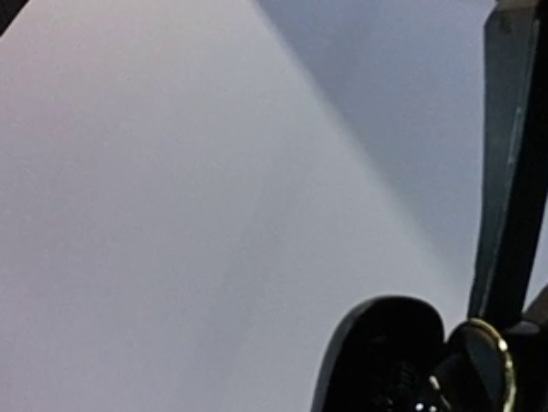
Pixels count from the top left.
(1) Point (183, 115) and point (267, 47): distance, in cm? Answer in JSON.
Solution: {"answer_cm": 15.1}
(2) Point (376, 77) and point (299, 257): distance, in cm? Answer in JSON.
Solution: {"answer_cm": 27.1}
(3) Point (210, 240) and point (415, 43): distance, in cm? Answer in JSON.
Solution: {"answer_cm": 40.1}
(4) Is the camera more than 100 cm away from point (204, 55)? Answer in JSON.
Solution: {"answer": false}
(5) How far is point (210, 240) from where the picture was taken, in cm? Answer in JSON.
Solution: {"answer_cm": 65.0}
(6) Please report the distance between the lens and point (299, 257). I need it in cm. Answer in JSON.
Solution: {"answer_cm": 65.0}
